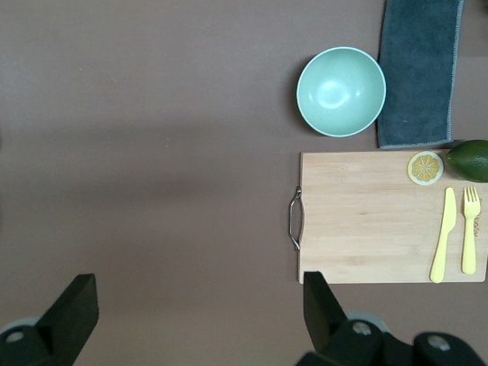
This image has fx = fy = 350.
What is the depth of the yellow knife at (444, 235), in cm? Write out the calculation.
Physical size ≈ 16.9 cm
Edge pixels: (436, 282), (453, 190)
Size in pixels = √((453 - 436)² + (282 - 190)²) = 94 px
Distance from the camera = focal length × physical size / size in pixels = 350 × 16.9 / 94 = 62.9 cm
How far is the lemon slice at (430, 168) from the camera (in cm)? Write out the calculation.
Physical size ≈ 5.8 cm
Edge pixels: (408, 168), (443, 168)
Size in pixels = 443 - 408 = 35 px
Distance from the camera = focal length × physical size / size in pixels = 350 × 5.8 / 35 = 58.0 cm
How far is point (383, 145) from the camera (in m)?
0.578
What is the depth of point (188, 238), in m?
0.618
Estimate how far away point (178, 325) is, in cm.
65.0
